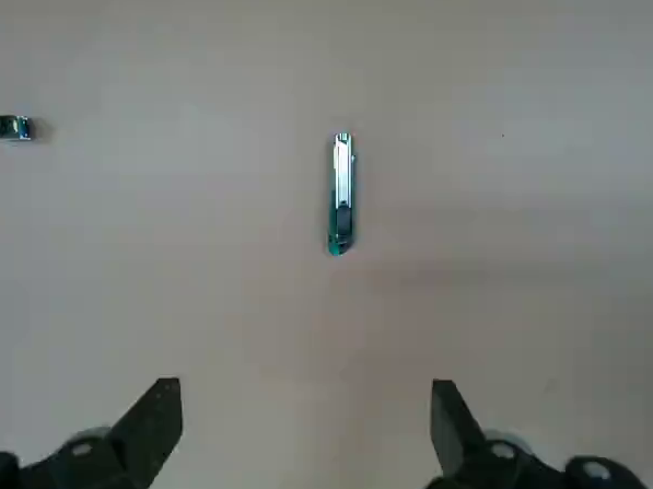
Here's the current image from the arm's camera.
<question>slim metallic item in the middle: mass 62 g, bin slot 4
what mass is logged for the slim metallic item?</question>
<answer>Its logged mass is 62 g.</answer>
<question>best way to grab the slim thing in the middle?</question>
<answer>Across its narrow width, near the middle.</answer>
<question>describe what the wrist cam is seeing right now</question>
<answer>A slim object with a shiny metal strip and a teal and dark body lies on a plain, pale surface. Part of another shiny, dark item is cut off at the left edge. Two black gripper fingers come in from the bottom corners.</answer>
<question>From where this photo was taken, how far away is point (213, 159) (millimeters)? A rough figure will do.</question>
<answer>602 millimetres.</answer>
<question>What's the camera depth reading for point (548, 173) (millimeters)? A rough figure will do.</question>
<answer>605 millimetres.</answer>
<question>How far from the camera would you say the knife at (342, 195) is (millimeters)? A rough figure will do.</question>
<answer>597 millimetres.</answer>
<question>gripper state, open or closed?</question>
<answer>Open.</answer>
